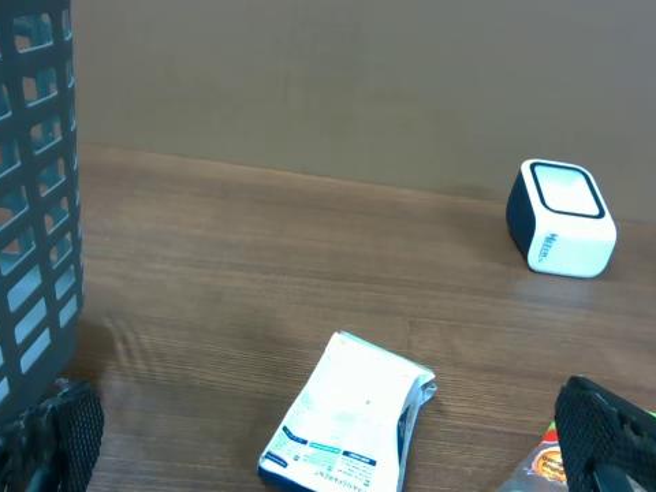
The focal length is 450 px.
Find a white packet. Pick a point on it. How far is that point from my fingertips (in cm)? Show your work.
Where the fingertips would meet: at (327, 404), depth ≈ 9.5 cm
White packet: at (338, 448), depth ≈ 25.0 cm
Ahead = object depth - fingertip depth = 25.0 - 9.5 = 15.5 cm
Right of the fingertips ≈ 0.5 cm
Down from the fingertips ≈ 8.0 cm
Straight-line distance = sqrt(ahead^2 + right^2 + down^2) = sqrt(15.5^2 + 0.5^2 + 8.0^2) = 17.4 cm
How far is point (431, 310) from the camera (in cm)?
40.3
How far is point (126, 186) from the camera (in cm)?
53.3
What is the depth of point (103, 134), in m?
0.619
